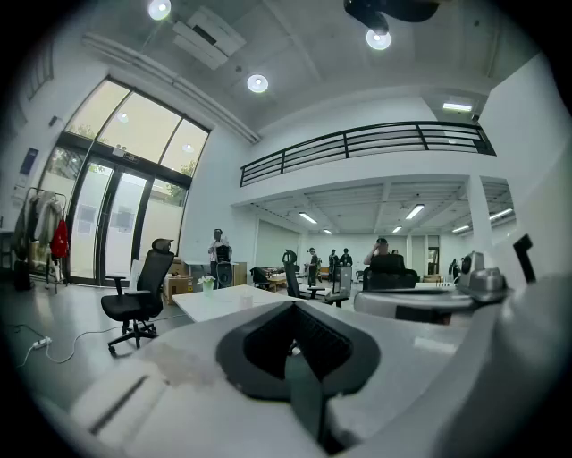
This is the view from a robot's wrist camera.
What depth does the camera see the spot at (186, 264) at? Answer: 7.6 ft from the camera.
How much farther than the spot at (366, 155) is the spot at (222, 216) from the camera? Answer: The spot at (222, 216) is 4.6 ft farther back.
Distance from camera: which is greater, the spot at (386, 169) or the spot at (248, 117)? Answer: The spot at (248, 117) sits farther back.
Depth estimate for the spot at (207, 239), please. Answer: Close to 10.0 ft.
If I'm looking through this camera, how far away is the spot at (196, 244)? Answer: I'd estimate 9.3 ft.
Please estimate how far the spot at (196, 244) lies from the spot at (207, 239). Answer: About 1.0 ft.
